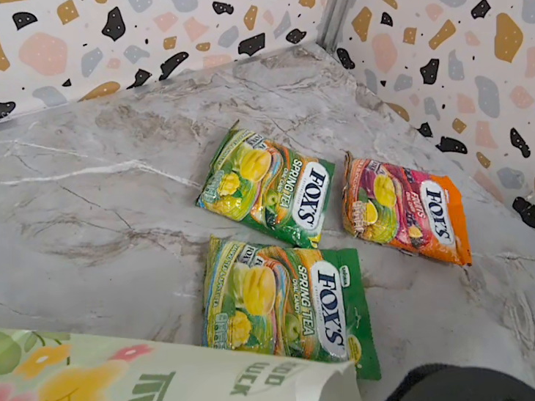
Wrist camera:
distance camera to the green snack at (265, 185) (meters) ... 0.563
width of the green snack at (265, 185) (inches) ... 5.5
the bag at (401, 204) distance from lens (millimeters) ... 591
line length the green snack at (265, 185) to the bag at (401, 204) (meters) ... 0.168
